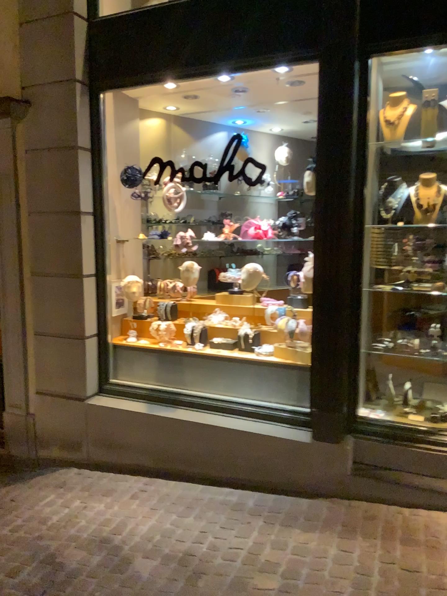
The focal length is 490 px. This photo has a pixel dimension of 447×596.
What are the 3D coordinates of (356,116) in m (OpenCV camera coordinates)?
(0.81, -1.06, 2.98)

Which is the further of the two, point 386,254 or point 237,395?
point 237,395

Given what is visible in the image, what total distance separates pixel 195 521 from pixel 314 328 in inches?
53.2

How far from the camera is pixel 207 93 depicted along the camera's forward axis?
4.03 meters

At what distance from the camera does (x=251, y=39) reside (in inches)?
126

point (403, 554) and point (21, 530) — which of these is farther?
point (21, 530)

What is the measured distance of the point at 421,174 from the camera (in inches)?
122

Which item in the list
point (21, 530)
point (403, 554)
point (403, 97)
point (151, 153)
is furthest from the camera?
point (151, 153)

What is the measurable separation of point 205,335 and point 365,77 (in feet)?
7.07

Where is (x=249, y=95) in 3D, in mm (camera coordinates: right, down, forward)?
(222, -1639, 4121)

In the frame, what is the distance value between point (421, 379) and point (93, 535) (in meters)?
2.40

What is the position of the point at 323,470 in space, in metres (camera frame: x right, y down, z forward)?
(0.64, 1.13, 3.11)

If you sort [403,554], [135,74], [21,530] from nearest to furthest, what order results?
[403,554] < [21,530] < [135,74]

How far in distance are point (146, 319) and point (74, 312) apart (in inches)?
27.3

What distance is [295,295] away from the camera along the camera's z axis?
3816 mm

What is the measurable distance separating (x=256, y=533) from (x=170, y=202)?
2.51 meters

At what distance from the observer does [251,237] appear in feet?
12.5

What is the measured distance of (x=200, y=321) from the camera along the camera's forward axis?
13.5 feet

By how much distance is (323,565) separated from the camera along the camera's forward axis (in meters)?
2.42

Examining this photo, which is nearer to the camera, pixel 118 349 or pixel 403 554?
pixel 403 554

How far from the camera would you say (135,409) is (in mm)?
3699

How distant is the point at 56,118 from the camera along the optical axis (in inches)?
146

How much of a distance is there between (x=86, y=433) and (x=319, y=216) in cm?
247
